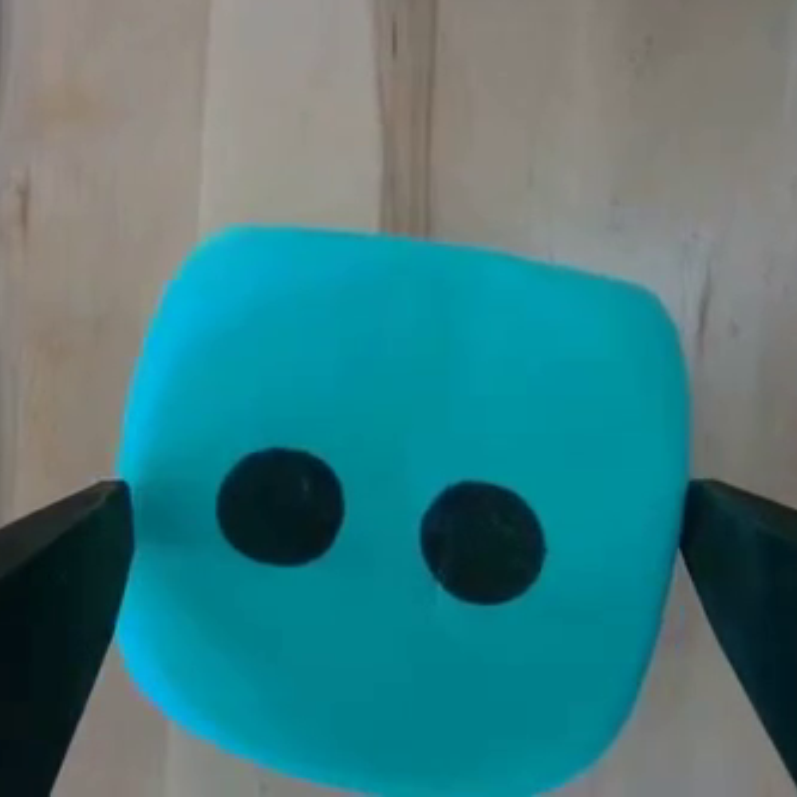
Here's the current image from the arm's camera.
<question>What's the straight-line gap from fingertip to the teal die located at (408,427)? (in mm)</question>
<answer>12 mm</answer>
